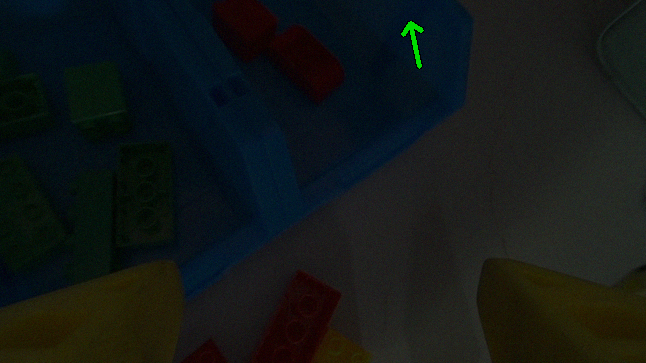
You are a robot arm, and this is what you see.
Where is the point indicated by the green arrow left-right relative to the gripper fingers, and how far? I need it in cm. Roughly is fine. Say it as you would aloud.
Right six centimetres

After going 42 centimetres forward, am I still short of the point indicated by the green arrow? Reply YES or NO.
NO

